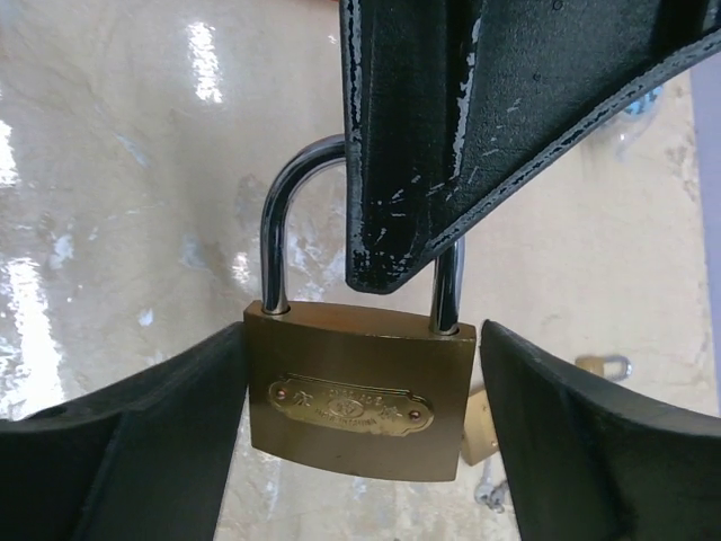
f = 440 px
Q1. How far from the camera would you say the surface at (447, 64) is?
A1. ~8.7cm.

Q2. How far from the camera would you say the surface at (417, 379) is?
A2. ~12.2cm.

Q3. How far from the camera would you say the surface at (194, 311) is?
A3. ~28.2cm.

Q4. How far from the camera would you say the surface at (361, 345) is?
A4. ~12.1cm.

Q5. How far from the camera would you say the surface at (454, 459) is?
A5. ~13.1cm.

